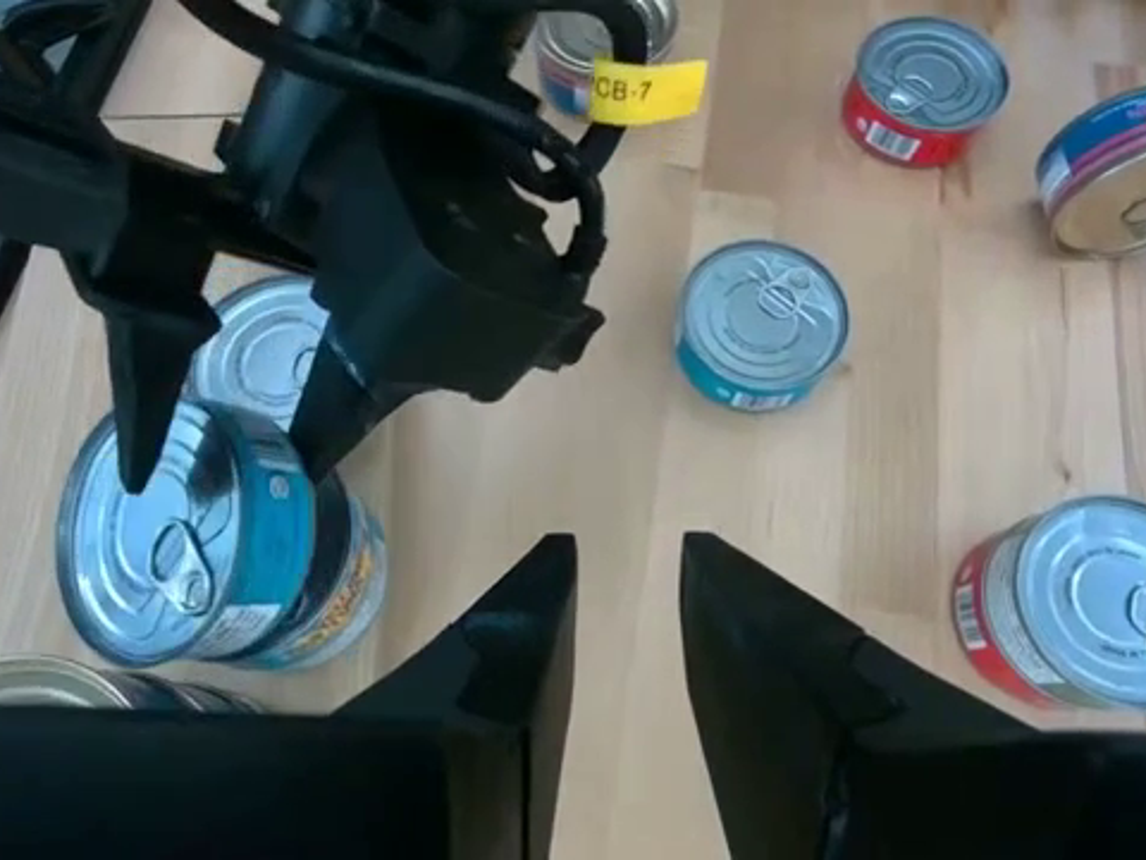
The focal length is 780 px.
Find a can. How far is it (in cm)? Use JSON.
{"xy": [1097, 617], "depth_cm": 31.0}
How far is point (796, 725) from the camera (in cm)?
6.2
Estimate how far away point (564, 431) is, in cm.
40.3
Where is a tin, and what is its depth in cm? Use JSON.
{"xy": [1144, 166], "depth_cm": 37.8}
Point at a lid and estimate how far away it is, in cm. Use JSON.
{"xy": [146, 545], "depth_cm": 22.9}
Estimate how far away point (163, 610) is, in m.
0.224
